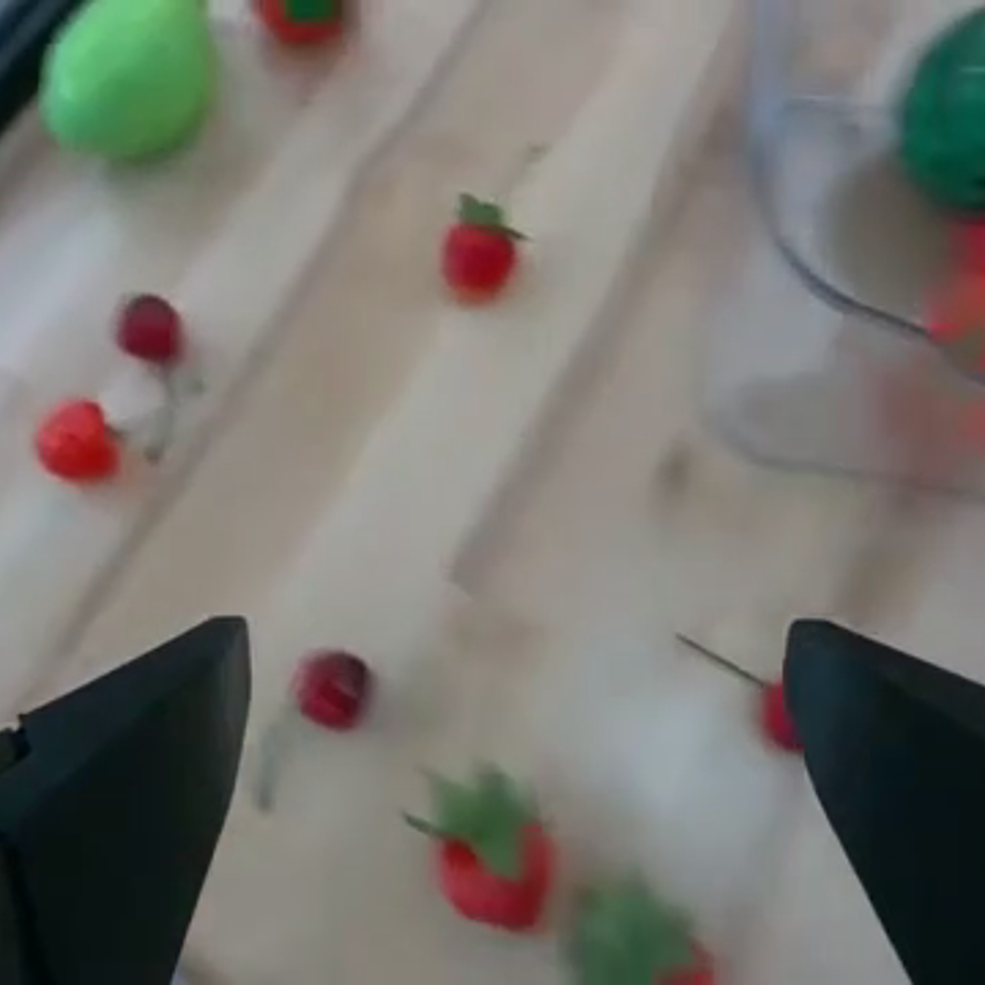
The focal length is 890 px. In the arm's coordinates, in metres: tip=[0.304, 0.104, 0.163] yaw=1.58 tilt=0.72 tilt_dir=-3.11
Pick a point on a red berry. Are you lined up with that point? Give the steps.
Red berry: pixel (332, 685)
Going straight down, the gripper lands at: (489, 766)
Gap right in the image ≈ -0.045 m
Gap up in the image ≈ 0.021 m
Image right, in the arm's axes = (cos(yaw), sin(yaw)) = (cos(1.58), sin(1.58)) = (-0.009, 1.000)
Image up, in the arm's axes = (-sin(yaw), cos(yaw)) = (-1.000, -0.009)
Move = gap right * image right + gap up * image up = -0.045 * (-0.009, 1.000) + 0.021 * (-1.000, -0.009) = (-0.021, -0.045) m
New position = tip + move = (0.304, 0.104) + (-0.021, -0.045) = (0.283, 0.059) m
Length of the move = sqrt((-0.021)^2 + (-0.045)^2) = 0.050 m
Lined up (within 0.02 m)? 0.050 >= 0.02, so no
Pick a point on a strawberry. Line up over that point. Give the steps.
Strawberry: pixel (496, 846)
Going straight down, the gripper lands at: (489, 766)
Gap right in the image ≈ 0.001 m
Gap up in the image ≈ -0.022 m
Image right, in the arm's axes = (cos(yaw), sin(yaw)) = (cos(1.58), sin(1.58)) = (-0.009, 1.000)
Image up, in the arm's axes = (-sin(yaw), cos(yaw)) = (-1.000, -0.009)
Move = gap right * image right + gap up * image up = 0.001 * (-0.009, 1.000) + (-0.022) * (-1.000, -0.009) = (0.022, 0.001) m
New position = tip + move = (0.304, 0.104) + (0.022, 0.001) = (0.326, 0.105) m
Length of the move = sqrt(0.022^2 + 0.001^2) = 0.022 m
Already lined up (within 0.02 m)? 0.022 >= 0.02, so no
